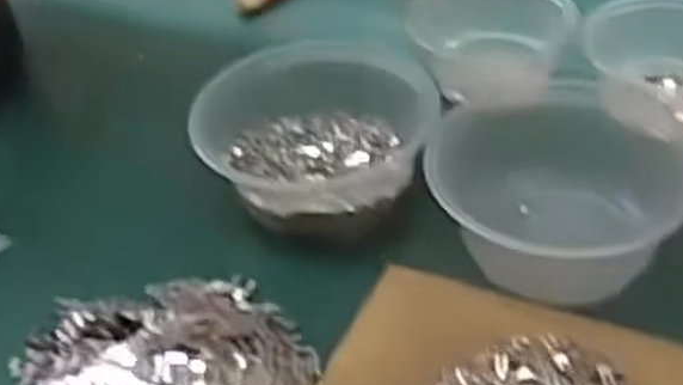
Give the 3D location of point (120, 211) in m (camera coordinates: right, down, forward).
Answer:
(-0.165, 0.013, 0.716)

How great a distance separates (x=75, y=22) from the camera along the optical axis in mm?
681

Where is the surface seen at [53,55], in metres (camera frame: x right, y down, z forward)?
(-0.206, -0.098, 0.684)

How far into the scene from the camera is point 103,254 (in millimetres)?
714

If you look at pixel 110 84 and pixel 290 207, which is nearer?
pixel 290 207

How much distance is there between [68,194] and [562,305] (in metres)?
0.389

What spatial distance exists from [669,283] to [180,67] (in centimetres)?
39.6

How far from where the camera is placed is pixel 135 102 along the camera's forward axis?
0.703 metres

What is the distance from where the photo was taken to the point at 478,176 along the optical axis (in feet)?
1.642

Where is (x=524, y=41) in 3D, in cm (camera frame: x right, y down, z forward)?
(12.1, -10.0, 61.3)

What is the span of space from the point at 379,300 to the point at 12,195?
0.328 meters

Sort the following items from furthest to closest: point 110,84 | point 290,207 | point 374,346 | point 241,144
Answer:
1. point 110,84
2. point 241,144
3. point 290,207
4. point 374,346

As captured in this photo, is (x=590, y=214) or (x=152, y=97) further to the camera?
(x=152, y=97)

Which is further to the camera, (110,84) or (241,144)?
(110,84)

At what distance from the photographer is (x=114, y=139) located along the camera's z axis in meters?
0.706

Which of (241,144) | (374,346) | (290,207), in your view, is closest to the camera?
(374,346)

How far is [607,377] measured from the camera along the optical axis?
43.0cm

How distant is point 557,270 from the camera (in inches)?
18.90

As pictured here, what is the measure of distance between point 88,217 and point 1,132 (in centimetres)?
8.7

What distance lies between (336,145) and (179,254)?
20.2 cm

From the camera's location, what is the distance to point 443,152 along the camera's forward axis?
1.576 feet

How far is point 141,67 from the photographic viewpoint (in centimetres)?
69.5
